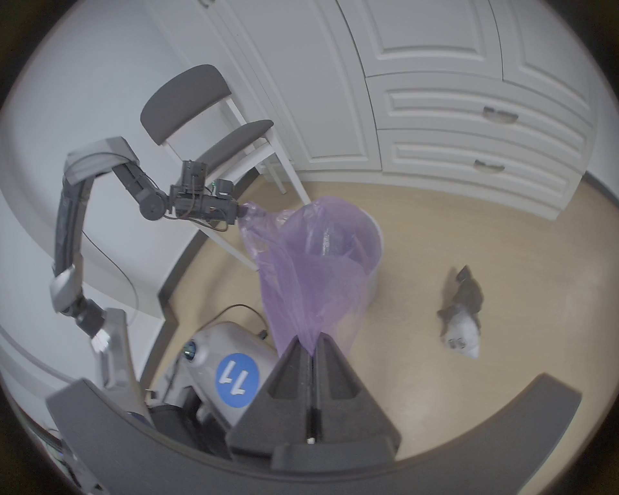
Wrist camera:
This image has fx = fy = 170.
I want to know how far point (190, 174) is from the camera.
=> 28 centimeters
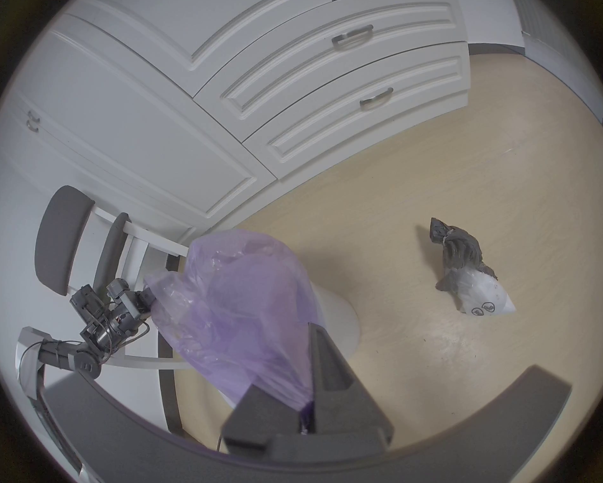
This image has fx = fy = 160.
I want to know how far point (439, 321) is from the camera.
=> 25 centimeters
